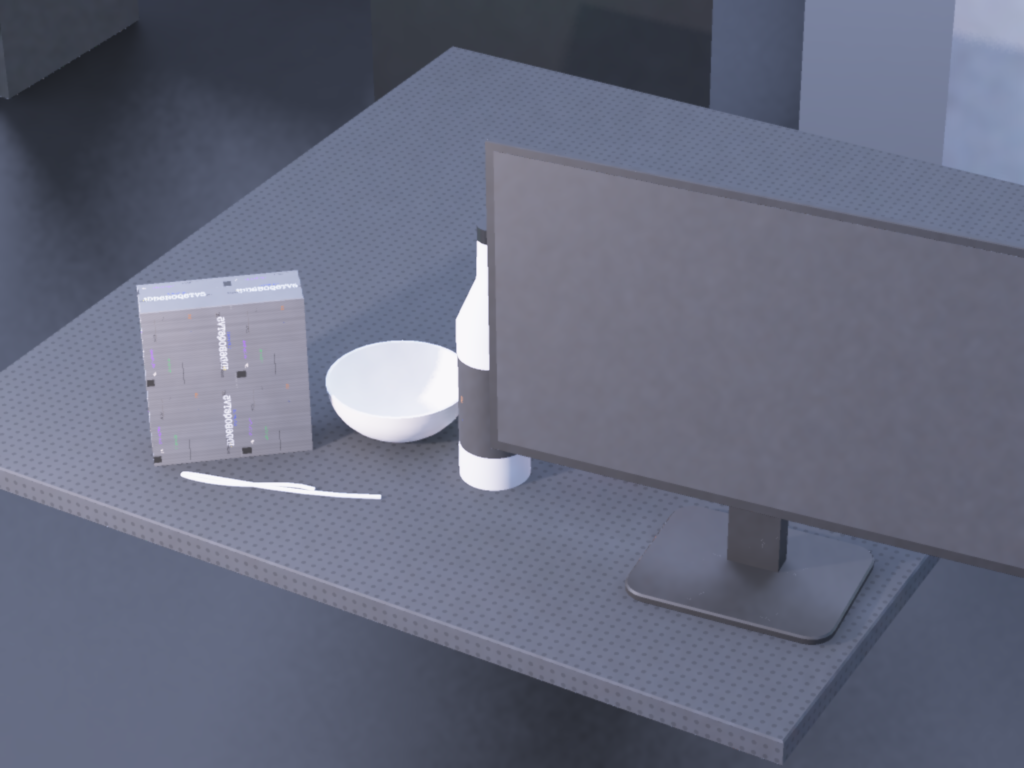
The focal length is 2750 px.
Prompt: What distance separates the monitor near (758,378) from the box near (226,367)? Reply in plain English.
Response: About 60 cm apart.

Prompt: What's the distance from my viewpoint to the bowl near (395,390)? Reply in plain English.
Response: Close to 306 cm.

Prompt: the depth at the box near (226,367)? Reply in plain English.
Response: 291 cm.

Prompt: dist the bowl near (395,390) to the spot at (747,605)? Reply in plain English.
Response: Around 54 cm, point to point.

